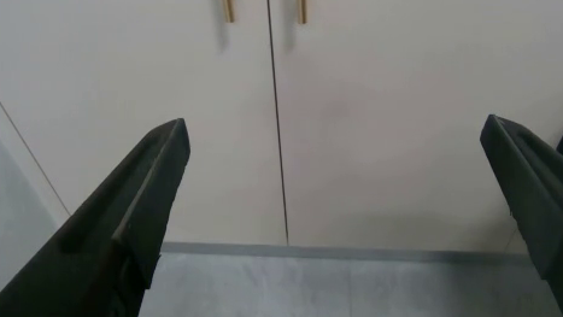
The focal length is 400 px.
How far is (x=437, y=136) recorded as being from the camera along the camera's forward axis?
1.771 ft

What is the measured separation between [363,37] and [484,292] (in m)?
0.586

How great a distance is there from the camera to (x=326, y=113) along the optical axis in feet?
1.736

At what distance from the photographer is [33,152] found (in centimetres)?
60.3

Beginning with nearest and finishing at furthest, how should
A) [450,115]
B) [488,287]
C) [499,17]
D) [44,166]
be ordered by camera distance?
[499,17]
[450,115]
[44,166]
[488,287]

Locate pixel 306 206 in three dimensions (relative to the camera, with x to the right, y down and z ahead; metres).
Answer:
(0.042, 0.079, 0.660)

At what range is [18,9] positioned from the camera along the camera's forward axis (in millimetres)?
456

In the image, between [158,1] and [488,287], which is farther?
[488,287]

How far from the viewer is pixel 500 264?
786 mm

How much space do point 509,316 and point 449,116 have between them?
45.8cm

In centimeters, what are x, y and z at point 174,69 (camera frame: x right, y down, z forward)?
(-13.3, -11.1, 49.7)

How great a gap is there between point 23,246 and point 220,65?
17.62 inches

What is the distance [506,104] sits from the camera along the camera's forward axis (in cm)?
49.6

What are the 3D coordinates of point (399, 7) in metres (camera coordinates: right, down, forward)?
(0.130, -0.166, 0.425)

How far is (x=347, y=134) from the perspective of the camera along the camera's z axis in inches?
21.68

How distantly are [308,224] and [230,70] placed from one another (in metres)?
0.318

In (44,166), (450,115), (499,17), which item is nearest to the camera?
(499,17)

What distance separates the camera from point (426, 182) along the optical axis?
23.68 inches

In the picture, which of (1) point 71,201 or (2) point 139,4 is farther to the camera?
(1) point 71,201

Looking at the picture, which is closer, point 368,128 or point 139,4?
point 139,4

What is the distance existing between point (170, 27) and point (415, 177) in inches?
15.83

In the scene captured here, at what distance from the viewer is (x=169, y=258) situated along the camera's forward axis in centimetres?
85.0

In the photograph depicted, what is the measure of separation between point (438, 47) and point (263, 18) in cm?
20.6
